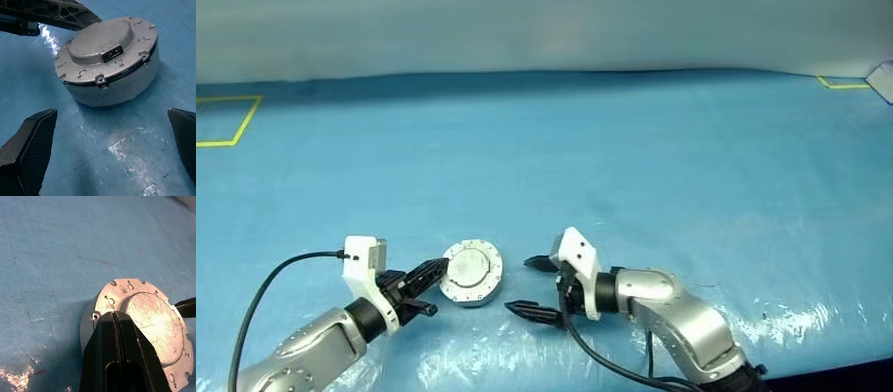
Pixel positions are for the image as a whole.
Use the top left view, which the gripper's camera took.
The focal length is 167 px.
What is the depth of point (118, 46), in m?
0.11
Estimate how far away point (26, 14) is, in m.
0.14
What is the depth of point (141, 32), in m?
0.12
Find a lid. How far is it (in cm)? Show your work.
Position in the image: (102, 40)
Edge pixels: (55, 66), (157, 32)
Size in the image = √((157 - 55)² + (66 - 32)²) = 108 px
True size ≈ 8.2 cm
Distance from the camera = focal length · true size / size in the image = 167 · 8.2 / 108 = 12.7 cm
